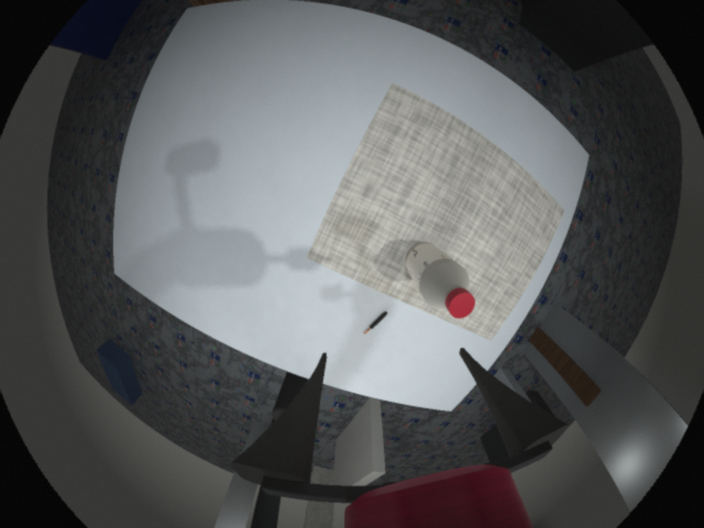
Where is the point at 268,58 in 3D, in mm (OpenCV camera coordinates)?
(-142, -352, 270)

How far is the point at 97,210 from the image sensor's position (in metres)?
1.138

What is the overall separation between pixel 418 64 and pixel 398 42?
0.055 m

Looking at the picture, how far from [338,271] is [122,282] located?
2222 mm

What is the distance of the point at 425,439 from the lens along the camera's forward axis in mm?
1741

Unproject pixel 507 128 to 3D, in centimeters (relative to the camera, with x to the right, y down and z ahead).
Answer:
(27.2, -23.8, 29.3)

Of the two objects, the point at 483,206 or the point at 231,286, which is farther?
the point at 231,286

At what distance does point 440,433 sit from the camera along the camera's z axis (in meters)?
1.714

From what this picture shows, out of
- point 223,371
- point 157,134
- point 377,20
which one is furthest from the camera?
point 223,371

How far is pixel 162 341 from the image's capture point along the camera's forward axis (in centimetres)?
148.8

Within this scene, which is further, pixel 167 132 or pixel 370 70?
pixel 167 132

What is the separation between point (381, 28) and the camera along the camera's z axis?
248mm

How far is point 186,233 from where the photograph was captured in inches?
14.51

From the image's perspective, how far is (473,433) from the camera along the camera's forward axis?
174.6 centimetres

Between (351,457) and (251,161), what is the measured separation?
1.826 metres

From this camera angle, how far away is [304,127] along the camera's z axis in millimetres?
312

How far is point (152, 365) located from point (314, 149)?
8.867 feet
